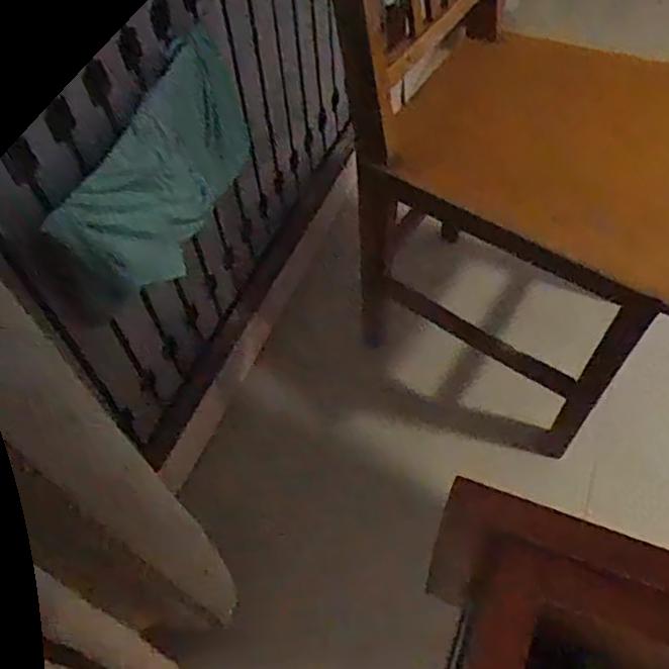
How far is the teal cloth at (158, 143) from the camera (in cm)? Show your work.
Edge pixels: (227, 63), (82, 262)
Real size ≈ 29.8 cm
Size in pixels = √((227 - 82)² + (262 - 63)²) = 246 px
Focal length ≈ 650 px
Distance from the camera = focal length · real size / size in pixels = 650 · 29.8 / 246 = 78.7 cm
